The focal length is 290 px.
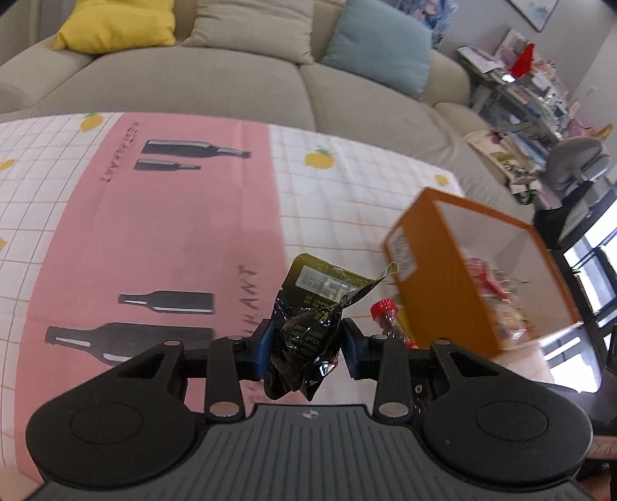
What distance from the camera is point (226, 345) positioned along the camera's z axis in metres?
0.094

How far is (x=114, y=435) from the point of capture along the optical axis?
0.140ft

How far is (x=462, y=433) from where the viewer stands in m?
0.048

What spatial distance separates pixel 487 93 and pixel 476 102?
0.313 ft

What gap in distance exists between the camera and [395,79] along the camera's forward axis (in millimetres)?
970

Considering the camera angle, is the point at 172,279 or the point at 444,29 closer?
the point at 172,279

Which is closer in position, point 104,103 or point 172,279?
point 172,279

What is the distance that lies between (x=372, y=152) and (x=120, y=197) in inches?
19.58

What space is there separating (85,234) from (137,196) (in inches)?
3.42

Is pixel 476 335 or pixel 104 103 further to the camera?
pixel 104 103

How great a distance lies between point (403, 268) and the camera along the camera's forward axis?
1.180 feet

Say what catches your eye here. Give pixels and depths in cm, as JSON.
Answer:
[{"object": "orange box", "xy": [482, 270], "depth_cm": 37.5}, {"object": "beige sofa", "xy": [231, 85], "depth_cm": 57.8}, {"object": "crumpled black snack packet", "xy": [309, 328], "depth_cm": 13.6}]

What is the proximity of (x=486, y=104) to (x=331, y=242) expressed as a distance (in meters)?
1.614

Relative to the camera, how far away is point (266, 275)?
1.039ft

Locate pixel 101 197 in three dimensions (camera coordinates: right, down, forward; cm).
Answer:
(-27.2, -8.0, 29.5)

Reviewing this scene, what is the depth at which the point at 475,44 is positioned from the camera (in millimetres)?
1116

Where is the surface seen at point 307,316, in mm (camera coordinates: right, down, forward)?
(-2, 28, 139)

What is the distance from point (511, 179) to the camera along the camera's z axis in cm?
89.0
